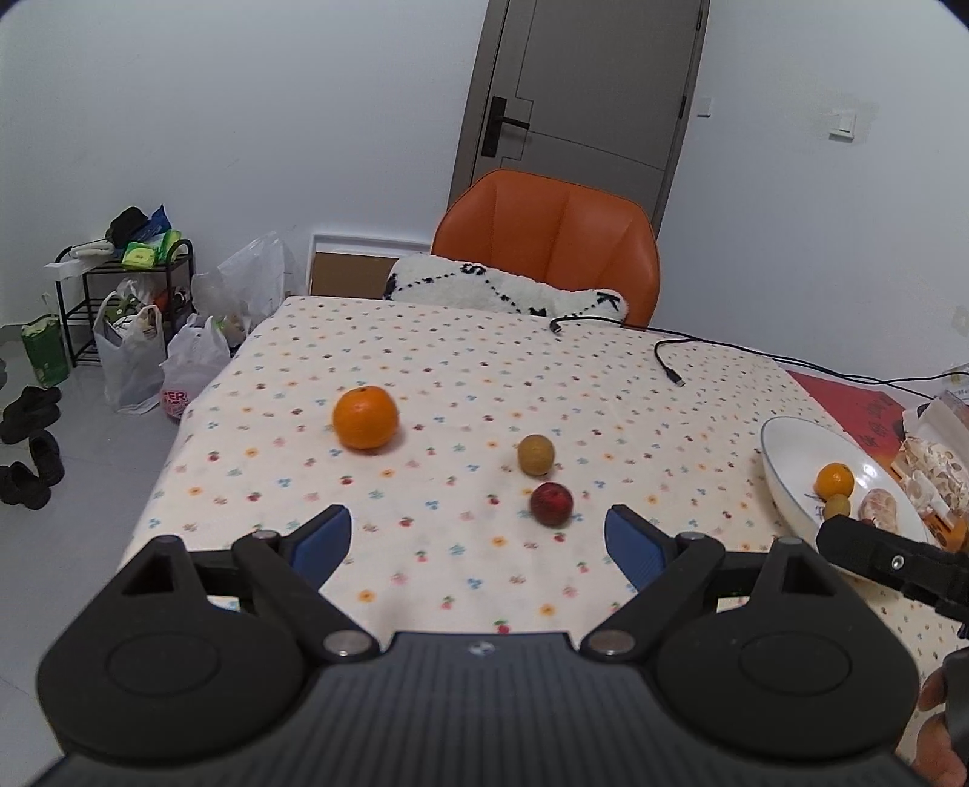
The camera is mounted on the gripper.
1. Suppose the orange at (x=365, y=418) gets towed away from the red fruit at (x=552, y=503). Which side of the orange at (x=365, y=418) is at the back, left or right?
Right.
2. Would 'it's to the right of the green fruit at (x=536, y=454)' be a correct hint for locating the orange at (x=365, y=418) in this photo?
No.
